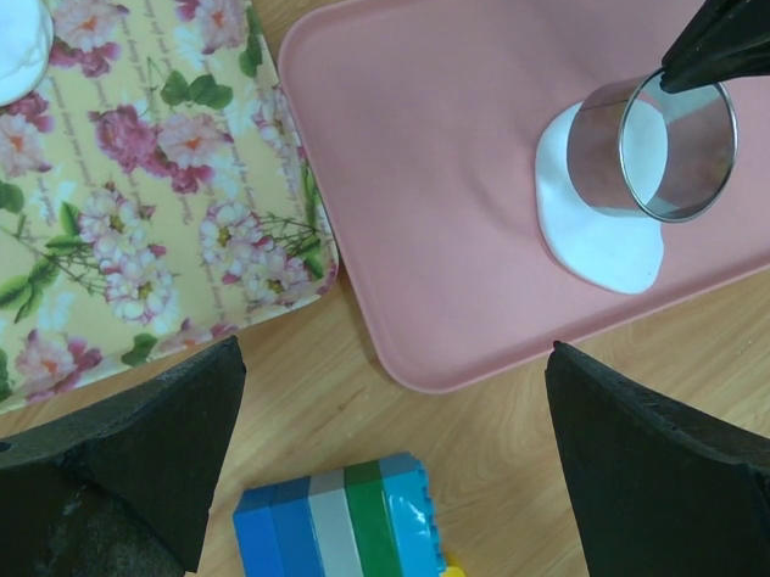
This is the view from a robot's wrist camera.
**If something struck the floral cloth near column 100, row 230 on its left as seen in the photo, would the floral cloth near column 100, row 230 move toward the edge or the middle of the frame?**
the middle

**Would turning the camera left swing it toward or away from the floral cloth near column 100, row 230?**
toward

